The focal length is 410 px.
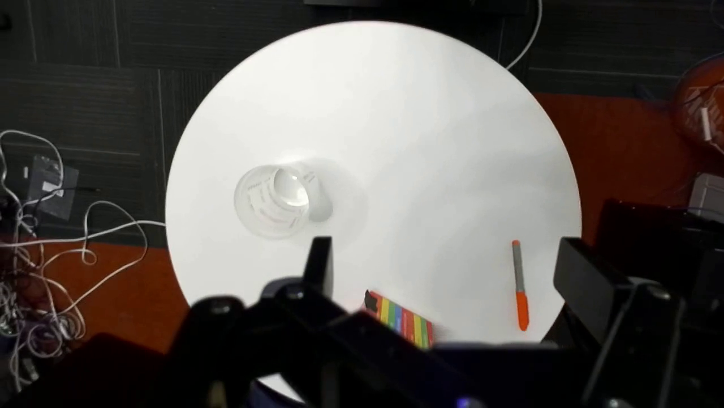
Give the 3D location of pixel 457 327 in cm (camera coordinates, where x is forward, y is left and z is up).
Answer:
(62.3, -13.8, -18.4)

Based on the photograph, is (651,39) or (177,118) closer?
(651,39)

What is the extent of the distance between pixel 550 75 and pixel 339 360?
4.414 feet

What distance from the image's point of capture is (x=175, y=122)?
1392 mm

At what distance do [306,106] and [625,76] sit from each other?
109.3 centimetres

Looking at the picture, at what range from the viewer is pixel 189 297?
0.669m

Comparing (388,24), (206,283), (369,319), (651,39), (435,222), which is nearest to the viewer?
(369,319)

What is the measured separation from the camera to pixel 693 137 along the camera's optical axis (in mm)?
1141

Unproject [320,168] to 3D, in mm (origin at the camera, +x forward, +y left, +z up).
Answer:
(586, 63, 52)

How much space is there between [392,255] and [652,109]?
107.9cm

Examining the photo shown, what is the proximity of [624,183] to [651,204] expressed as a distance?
0.345 feet

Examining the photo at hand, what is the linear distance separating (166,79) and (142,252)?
2.073 feet

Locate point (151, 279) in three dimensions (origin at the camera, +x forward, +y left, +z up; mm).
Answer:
(1553, 799, -277)

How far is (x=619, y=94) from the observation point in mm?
1232

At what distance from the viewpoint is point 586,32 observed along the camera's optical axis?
3.947 ft

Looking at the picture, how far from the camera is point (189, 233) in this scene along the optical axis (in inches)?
24.98

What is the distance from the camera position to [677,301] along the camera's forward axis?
0.370 ft

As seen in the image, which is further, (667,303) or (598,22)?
(598,22)

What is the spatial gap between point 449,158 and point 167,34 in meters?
1.167

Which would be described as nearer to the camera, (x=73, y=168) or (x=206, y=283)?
(x=206, y=283)

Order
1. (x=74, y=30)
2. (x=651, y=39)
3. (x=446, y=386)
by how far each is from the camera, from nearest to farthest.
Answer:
1. (x=446, y=386)
2. (x=651, y=39)
3. (x=74, y=30)

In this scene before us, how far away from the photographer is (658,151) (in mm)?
1251

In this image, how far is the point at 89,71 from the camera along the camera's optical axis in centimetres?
138.8
